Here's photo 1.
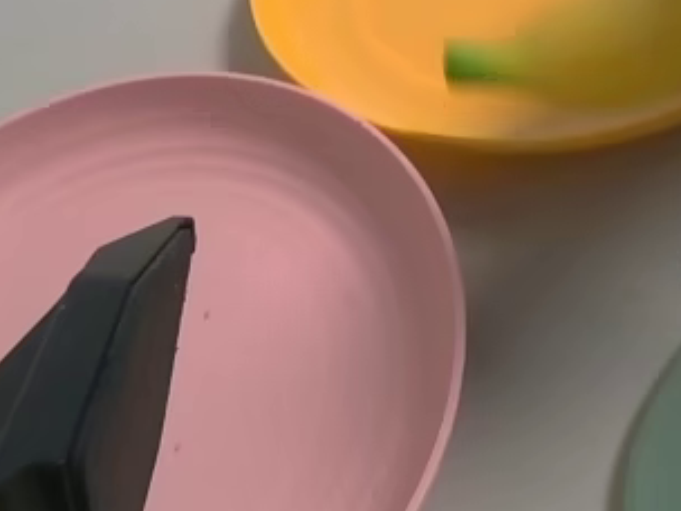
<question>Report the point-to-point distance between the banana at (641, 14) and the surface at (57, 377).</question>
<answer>Somewhere around 9.5 inches.</answer>
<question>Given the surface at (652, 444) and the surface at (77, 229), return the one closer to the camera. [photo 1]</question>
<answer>That's the surface at (652, 444).</answer>
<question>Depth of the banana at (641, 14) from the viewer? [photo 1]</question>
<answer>It's roughly 10.8 inches from the lens.</answer>
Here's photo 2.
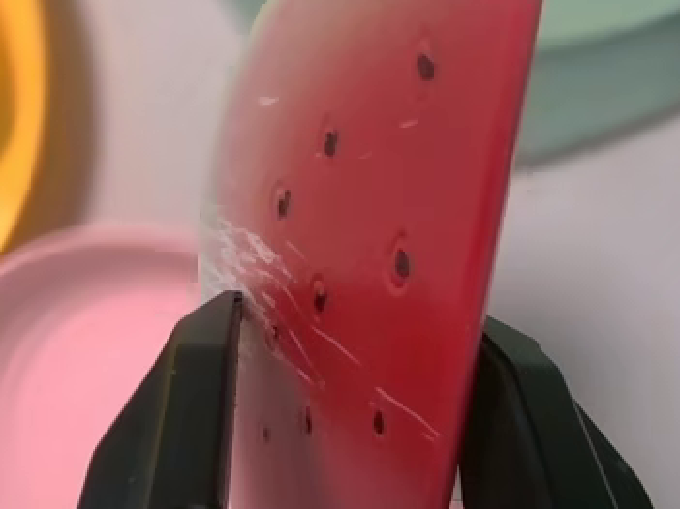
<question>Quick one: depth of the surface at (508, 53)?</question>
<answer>About 3.1 inches.</answer>
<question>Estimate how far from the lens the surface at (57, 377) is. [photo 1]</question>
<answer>Looks like 3.5 inches.</answer>
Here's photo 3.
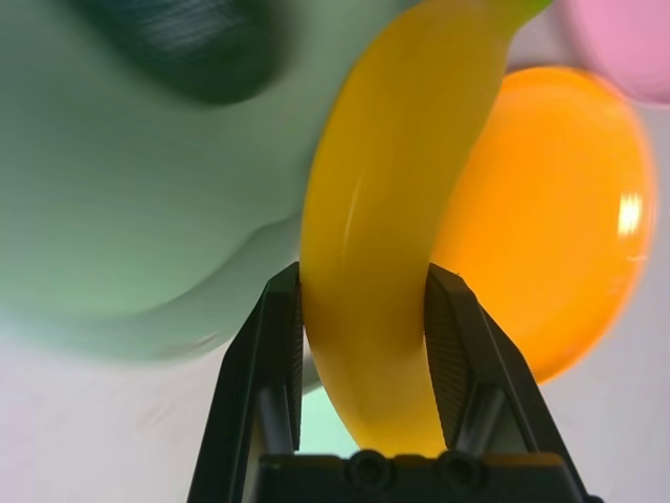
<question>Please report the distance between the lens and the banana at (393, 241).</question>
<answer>4.1 inches from the camera.</answer>
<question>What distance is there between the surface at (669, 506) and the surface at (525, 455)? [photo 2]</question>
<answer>It's about 5.1 inches.</answer>
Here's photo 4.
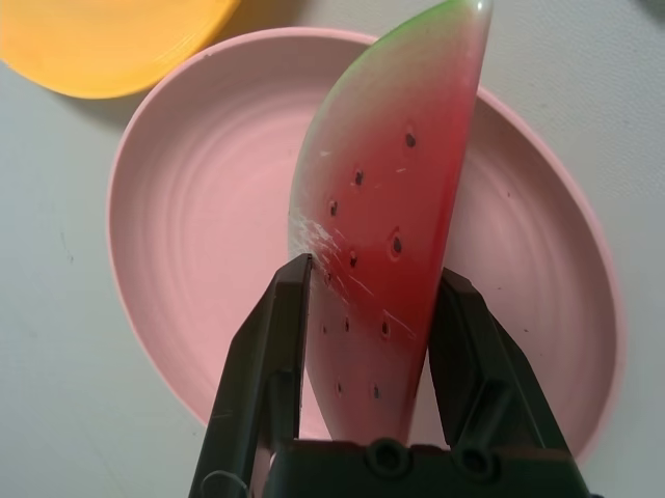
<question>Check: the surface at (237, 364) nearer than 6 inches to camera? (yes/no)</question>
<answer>Yes.</answer>
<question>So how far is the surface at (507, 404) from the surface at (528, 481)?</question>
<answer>I get 0.9 inches.</answer>
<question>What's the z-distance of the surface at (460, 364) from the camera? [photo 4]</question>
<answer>Roughly 3.6 inches from the viewpoint.</answer>
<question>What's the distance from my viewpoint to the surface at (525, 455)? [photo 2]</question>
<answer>Depth: 3.6 inches.</answer>
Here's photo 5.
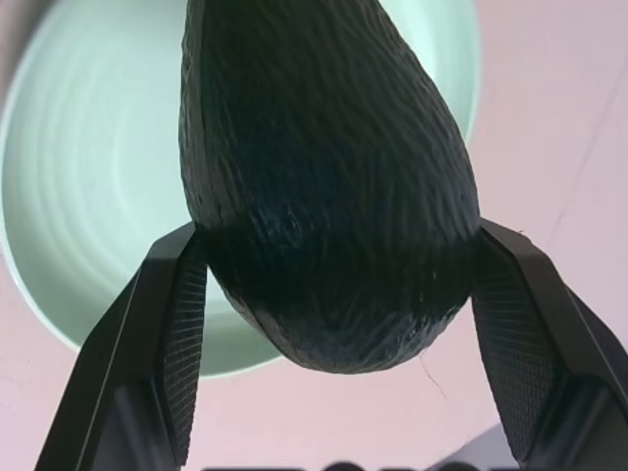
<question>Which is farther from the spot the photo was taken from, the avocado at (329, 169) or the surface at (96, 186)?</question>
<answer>The farther one is the surface at (96, 186).</answer>
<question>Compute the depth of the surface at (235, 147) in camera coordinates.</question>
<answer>That's 3.7 inches.</answer>
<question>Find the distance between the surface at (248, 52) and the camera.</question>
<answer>Roughly 3.6 inches.</answer>
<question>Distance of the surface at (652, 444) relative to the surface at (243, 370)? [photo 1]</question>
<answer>Looks like 4.2 inches.</answer>
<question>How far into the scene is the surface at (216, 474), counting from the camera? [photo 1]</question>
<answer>It's about 8.9 inches away.</answer>
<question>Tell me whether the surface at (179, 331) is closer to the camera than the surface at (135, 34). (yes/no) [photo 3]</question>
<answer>No.</answer>
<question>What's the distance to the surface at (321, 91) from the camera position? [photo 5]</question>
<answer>3.6 inches from the camera.</answer>
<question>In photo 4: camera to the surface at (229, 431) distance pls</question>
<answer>The surface at (229, 431) sits about 2.7 inches away.</answer>
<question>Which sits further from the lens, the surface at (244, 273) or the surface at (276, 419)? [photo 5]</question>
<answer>I think the surface at (276, 419).</answer>
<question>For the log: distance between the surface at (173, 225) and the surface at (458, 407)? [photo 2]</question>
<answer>Straight line: 5.9 inches.</answer>
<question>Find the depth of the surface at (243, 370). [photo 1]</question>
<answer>That's 9.5 inches.</answer>
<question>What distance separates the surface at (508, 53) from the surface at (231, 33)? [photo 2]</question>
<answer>About 5.4 inches, straight-line.</answer>
